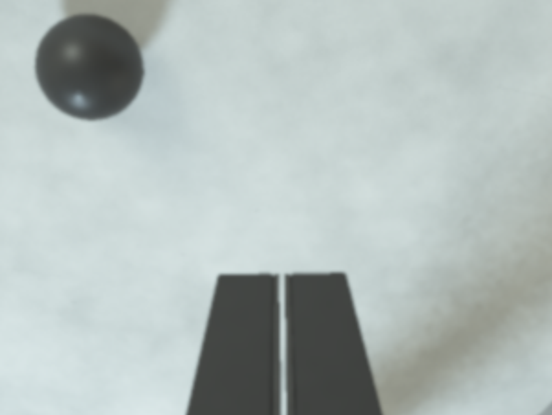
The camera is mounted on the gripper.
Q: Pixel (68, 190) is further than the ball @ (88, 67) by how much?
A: about 79 mm
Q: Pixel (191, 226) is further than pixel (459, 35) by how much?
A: about 59 mm
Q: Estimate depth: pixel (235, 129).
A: about 280 mm
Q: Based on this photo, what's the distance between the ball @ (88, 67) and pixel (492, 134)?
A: about 176 mm
